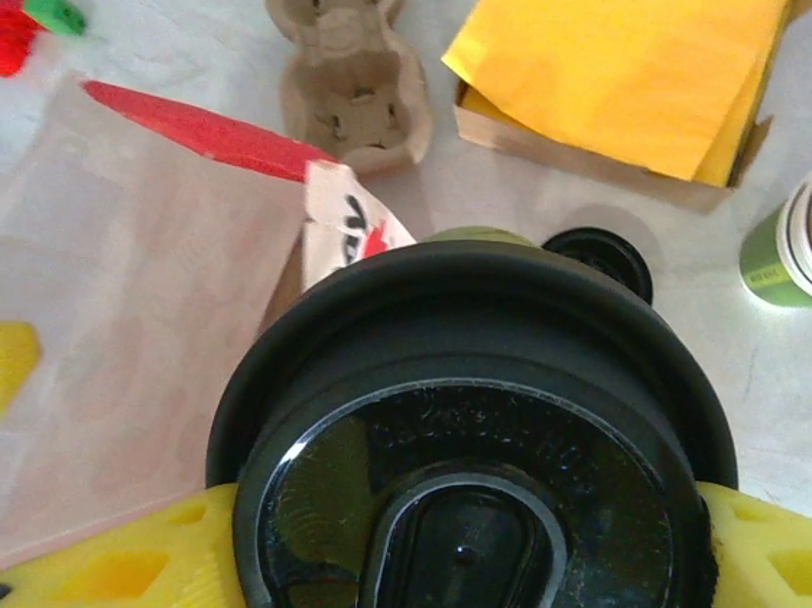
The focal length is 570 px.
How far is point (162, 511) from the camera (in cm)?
8.2
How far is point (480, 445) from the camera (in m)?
0.081
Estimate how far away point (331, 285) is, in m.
0.092
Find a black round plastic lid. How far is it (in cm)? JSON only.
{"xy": [477, 507], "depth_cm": 8.3}
